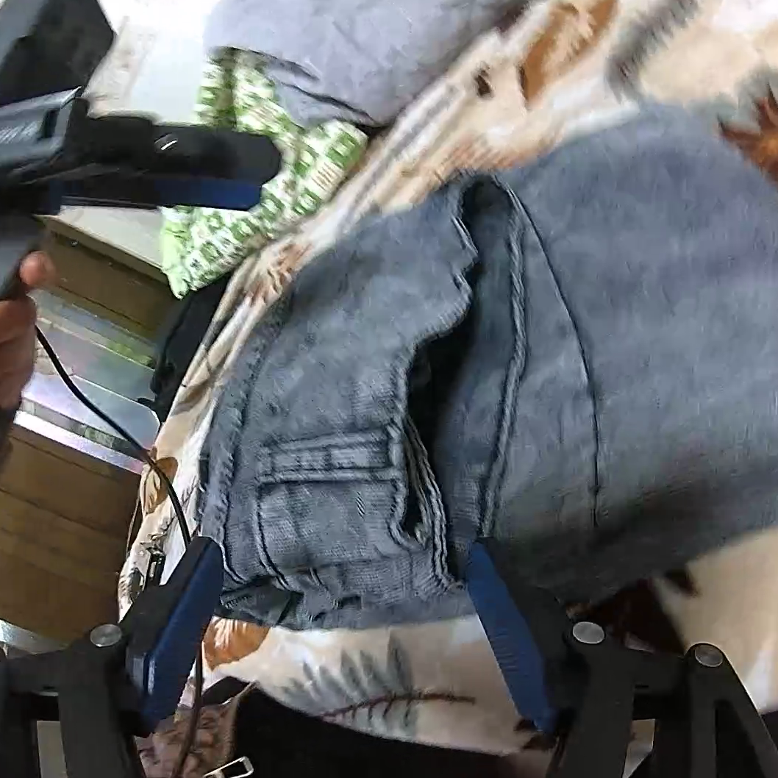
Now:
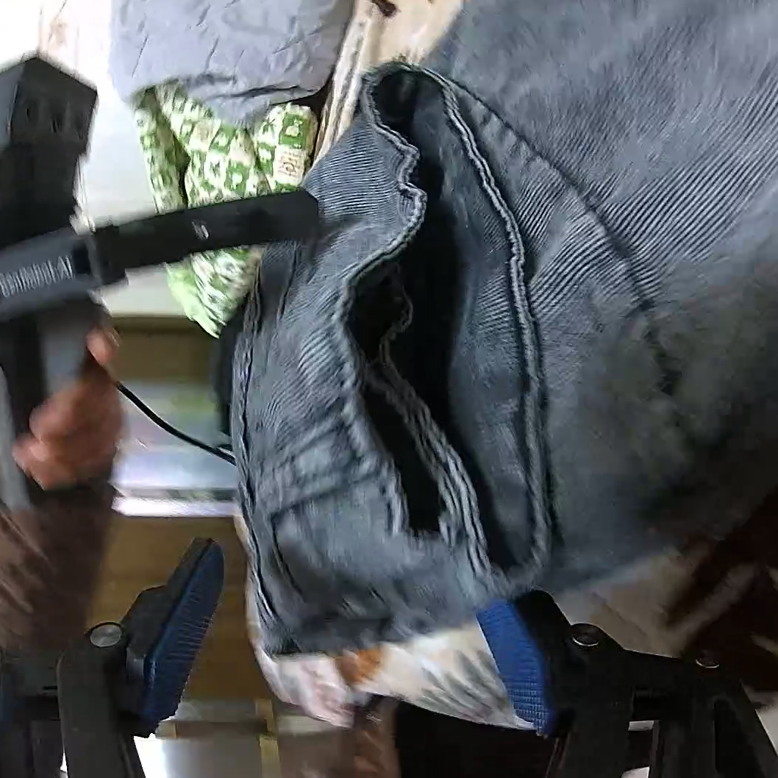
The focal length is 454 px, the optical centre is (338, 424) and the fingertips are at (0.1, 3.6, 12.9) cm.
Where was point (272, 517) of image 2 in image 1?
[262, 487]
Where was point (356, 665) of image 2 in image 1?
[226, 645]
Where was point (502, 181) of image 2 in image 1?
[527, 306]
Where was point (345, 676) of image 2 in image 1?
[211, 654]
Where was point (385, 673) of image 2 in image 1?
[257, 656]
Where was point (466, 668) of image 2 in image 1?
[346, 666]
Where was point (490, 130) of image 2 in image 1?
[535, 261]
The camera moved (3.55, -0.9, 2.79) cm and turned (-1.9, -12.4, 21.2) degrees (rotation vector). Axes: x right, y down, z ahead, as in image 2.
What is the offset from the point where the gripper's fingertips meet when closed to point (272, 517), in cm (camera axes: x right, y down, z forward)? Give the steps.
Match in image 1: (262, 487)
Lens distortion: small
Corrected for the turn = (262, 487) rotated by (1.9, 12.4, -21.2) degrees = (384, 477)
Shift in x = 384 − 272 = 112 px
Pixels from centre = 384 − 338 = 46 px
Depth = (focal length × move right − pixels from centre × move ahead) ÷ shift = (454 × 3.55 − 46 × 2.79) ÷ 112 = (1611.7 − 128.34) ÷ 112 = 1483.36 ÷ 112 = 13.2 cm
Right of the camera = (x − centre x) × depth ÷ focal length = (272 − 338) × 13.2 ÷ 454 = -1.9 cm
Down from the camera = (y − centre y) × depth ÷ focal length = (517 − 424) × 13.2 ÷ 454 = 2.7 cm
Offset = (right, down, depth) − fingertips = (-1.9, 2.7, 13.2) − (0.1, 3.6, 12.9) = (-2.0, -0.9, 0.3) cm
If I closed now, would that point be between the fingertips? maybe
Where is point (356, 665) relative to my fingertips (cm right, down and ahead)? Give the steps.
Match in image 1: (226, 645)
Lens distortion: too large to triangulate
Depth ≈ 30.3 cm
Right of the camera ≈ 1.3 cm
Down from the camera ≈ 18.0 cm
Offset = (right, down, depth) − fingertips = (1.3, 18.0, 30.3) − (0.1, 3.6, 12.9) = (1.2, 14.4, 17.4) cm
If I closed now, would that point be between the fingertips? no
